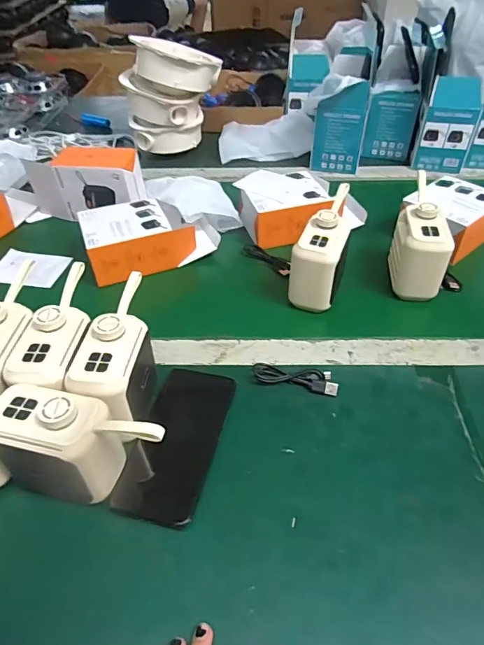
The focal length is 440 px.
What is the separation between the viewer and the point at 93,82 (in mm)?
1529

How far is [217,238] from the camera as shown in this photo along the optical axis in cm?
63.1

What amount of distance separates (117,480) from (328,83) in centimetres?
65.6

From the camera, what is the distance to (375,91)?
77.9 centimetres

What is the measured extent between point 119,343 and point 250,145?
592 millimetres

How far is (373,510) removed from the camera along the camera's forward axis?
1.157 feet

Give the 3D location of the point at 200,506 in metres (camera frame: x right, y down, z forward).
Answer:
(-0.035, 0.153, 0.368)

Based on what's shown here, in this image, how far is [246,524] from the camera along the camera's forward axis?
1.165 ft

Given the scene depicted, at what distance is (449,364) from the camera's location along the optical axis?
47.9 cm

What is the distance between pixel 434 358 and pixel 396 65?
63.3 centimetres

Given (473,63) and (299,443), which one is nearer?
(299,443)

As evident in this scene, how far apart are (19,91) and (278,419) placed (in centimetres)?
108.7

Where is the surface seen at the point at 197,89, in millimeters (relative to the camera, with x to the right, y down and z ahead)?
(-76, -399, 760)

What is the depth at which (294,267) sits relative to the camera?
0.522m

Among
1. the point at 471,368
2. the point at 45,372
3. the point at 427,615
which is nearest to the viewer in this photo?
the point at 427,615

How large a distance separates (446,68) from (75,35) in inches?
67.24

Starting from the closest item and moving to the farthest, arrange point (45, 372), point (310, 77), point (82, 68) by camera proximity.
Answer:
point (45, 372), point (310, 77), point (82, 68)

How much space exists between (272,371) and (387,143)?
59.0 cm

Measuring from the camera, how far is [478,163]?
810 mm

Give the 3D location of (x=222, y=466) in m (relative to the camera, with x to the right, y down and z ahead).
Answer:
(-0.018, 0.128, 0.393)

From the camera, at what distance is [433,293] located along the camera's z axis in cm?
55.2

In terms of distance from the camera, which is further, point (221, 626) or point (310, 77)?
point (310, 77)
